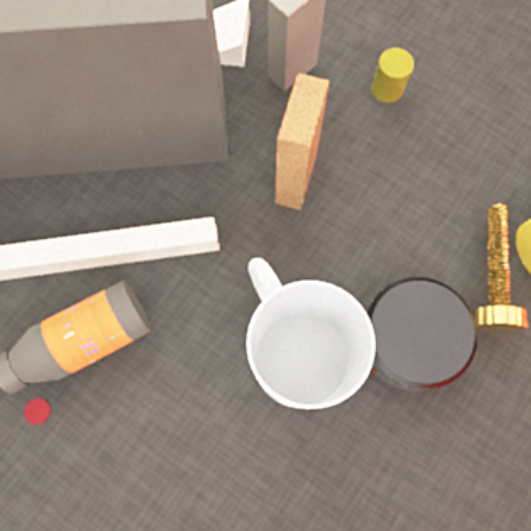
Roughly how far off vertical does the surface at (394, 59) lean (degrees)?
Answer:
about 90°
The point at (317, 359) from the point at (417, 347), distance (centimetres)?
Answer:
about 7.6 cm
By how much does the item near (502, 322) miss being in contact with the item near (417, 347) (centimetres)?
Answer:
about 0.4 cm
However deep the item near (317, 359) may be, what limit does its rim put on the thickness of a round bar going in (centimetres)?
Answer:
about 7.4 cm
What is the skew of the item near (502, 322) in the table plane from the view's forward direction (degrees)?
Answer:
about 7°
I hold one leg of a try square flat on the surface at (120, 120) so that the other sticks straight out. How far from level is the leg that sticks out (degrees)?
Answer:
about 0°
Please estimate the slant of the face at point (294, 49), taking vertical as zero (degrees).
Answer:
about 0°
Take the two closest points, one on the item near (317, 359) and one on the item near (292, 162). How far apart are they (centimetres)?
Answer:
about 7.1 cm
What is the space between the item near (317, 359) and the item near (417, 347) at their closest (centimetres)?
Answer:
about 1.0 cm
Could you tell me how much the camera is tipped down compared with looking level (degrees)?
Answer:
about 73°
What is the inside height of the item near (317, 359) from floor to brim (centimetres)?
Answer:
about 9.1 cm
